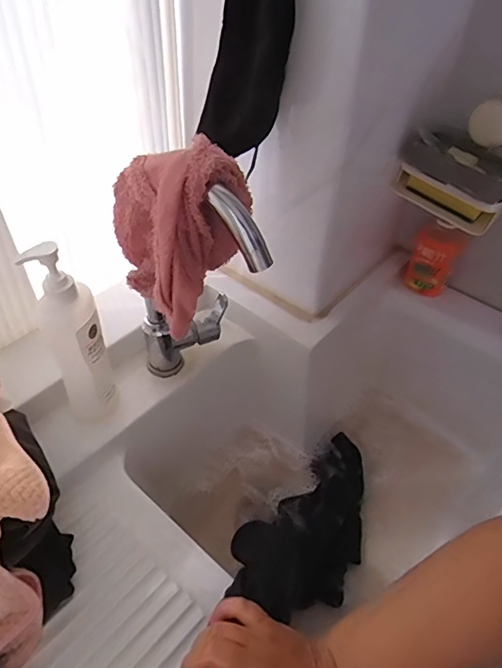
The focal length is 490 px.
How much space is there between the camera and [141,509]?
55.5 centimetres

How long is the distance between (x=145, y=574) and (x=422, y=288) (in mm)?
545

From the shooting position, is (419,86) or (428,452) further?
(419,86)

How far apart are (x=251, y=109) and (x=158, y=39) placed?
157 mm

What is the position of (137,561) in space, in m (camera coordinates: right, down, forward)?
(-0.117, 0.234, 0.514)

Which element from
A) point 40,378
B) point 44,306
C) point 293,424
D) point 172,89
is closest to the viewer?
point 44,306

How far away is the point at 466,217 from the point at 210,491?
0.52 meters

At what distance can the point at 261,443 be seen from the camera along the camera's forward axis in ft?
2.61

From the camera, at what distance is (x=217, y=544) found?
2.254ft

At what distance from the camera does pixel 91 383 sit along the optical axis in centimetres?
56.4

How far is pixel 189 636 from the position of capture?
0.46 m

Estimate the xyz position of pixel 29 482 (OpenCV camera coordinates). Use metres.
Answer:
(-0.182, 0.121, 0.406)

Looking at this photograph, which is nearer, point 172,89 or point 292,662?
point 292,662

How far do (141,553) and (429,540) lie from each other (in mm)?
412

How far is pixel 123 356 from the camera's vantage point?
0.72m

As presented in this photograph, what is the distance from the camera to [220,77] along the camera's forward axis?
0.49 meters

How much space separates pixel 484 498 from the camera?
28.52 inches

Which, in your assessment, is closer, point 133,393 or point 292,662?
point 292,662

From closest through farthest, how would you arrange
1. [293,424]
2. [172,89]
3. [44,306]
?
[44,306]
[172,89]
[293,424]

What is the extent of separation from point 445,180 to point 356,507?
463 mm

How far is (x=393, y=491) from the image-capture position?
74.7 cm

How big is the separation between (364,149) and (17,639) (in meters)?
0.65

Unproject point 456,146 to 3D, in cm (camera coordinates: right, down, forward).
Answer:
(26.6, -24.3, 62.2)
